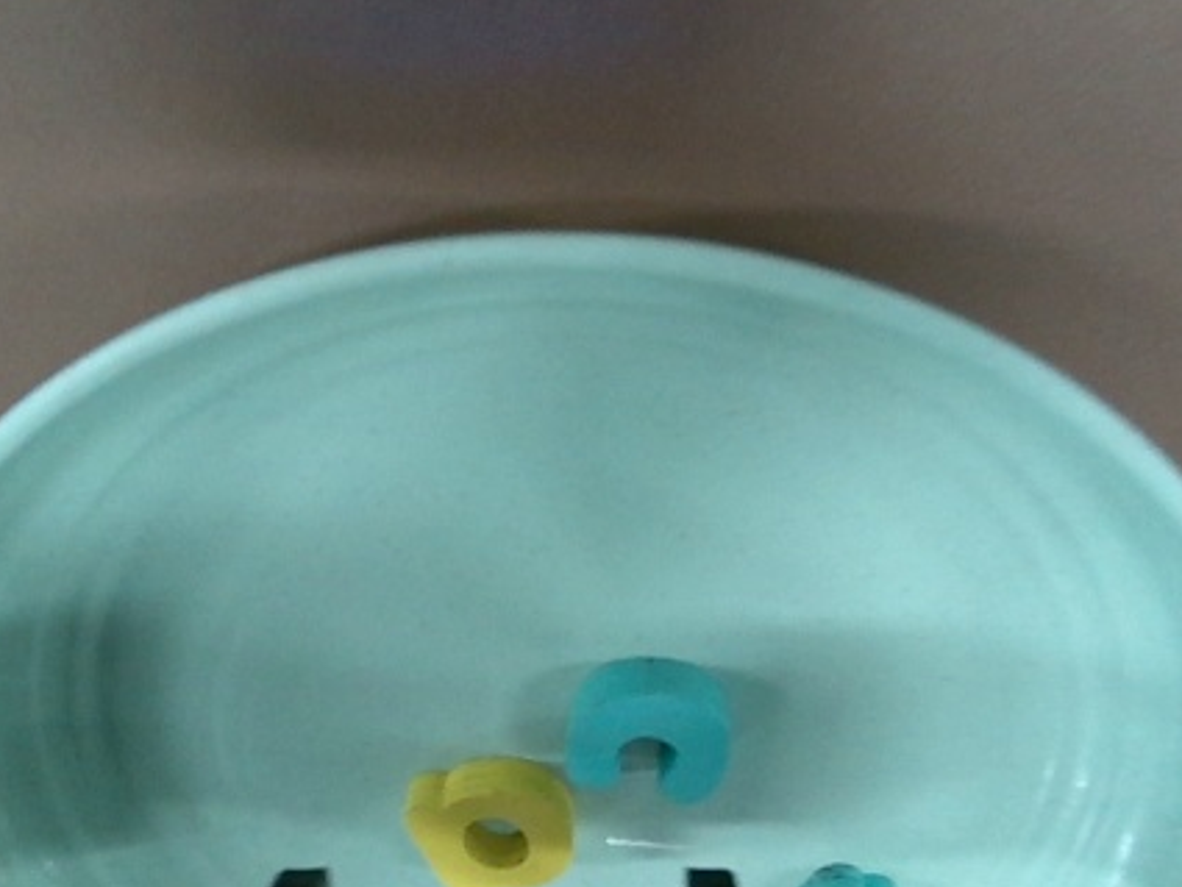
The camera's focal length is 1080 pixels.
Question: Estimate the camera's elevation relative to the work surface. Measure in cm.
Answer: 12.6 centimetres

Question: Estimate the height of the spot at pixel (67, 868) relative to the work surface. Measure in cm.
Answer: 1.5 centimetres

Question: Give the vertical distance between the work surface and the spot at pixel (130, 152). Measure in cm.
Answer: 0.0 centimetres

